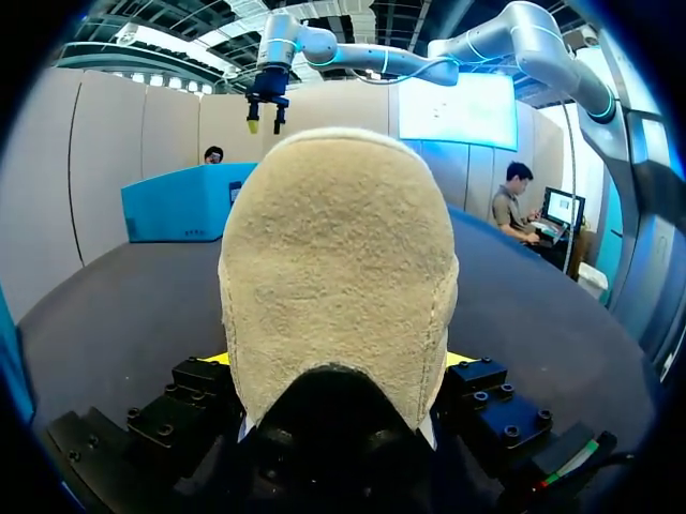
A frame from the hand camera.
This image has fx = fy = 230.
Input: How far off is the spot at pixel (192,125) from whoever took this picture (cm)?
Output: 171.2 cm, roughly.
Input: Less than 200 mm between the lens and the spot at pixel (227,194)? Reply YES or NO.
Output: NO
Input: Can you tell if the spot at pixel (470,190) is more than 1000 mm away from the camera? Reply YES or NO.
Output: YES
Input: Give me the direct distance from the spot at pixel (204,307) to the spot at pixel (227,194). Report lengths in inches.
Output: Best guess: 11.6 in.
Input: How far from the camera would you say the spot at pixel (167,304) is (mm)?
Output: Around 183 mm.
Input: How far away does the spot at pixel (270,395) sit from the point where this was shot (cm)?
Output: Maybe 5.2 cm.
